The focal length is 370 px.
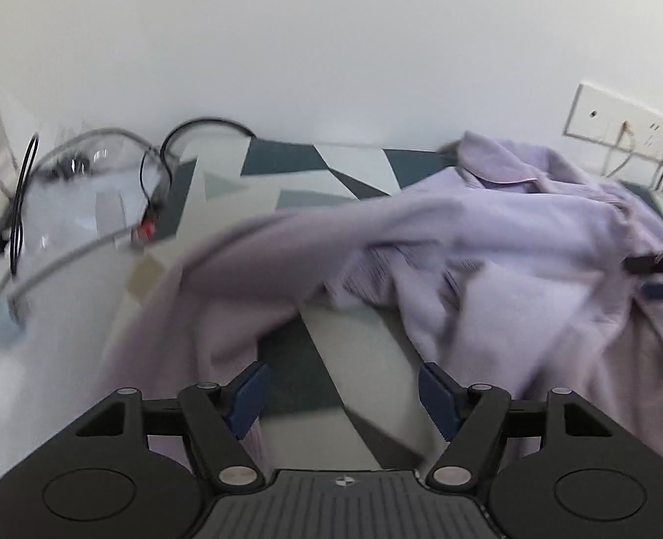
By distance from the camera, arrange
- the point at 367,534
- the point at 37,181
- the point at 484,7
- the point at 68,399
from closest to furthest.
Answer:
1. the point at 367,534
2. the point at 68,399
3. the point at 484,7
4. the point at 37,181

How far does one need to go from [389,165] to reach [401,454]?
35.4cm

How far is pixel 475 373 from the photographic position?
0.219 m

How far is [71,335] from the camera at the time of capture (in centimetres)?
24.8

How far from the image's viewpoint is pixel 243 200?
1.304ft

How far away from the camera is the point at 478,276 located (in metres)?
0.267

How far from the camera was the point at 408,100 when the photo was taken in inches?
17.09

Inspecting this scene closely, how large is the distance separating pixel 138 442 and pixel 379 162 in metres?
0.449

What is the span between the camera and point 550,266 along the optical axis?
0.301 m

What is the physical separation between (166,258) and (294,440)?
0.206 m

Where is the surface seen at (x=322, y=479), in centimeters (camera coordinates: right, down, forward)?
(-0.2, 3.8, 5.9)

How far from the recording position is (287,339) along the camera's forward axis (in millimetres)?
276

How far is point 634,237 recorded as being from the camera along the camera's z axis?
0.310m

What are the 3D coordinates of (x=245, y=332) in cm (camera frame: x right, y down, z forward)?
(-6.1, 4.4, 25.5)

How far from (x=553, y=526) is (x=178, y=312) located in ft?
0.818

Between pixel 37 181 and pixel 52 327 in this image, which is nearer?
pixel 52 327

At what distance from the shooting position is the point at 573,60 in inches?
14.23

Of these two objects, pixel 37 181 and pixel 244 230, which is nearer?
pixel 244 230

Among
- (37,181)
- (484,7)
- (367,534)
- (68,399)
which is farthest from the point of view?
(37,181)

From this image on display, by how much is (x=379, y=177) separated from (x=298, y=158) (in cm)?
10.6

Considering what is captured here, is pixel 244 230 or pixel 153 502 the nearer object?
pixel 153 502

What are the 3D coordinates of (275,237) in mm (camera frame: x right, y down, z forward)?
(-40, -23, 262)

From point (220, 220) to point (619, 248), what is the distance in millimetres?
427
